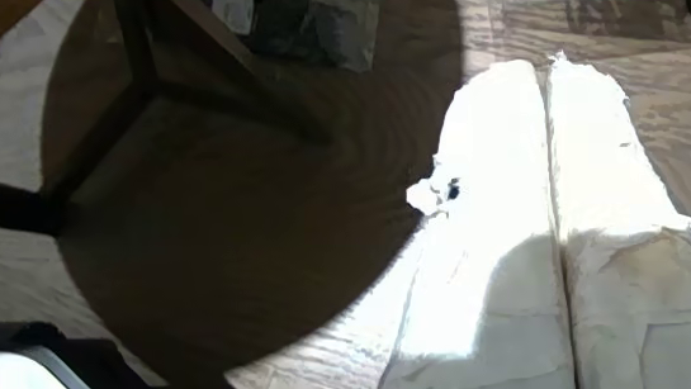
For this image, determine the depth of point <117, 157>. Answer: ~27.6 inches
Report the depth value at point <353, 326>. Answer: ~25.7 inches
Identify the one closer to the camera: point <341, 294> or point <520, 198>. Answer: point <520, 198>
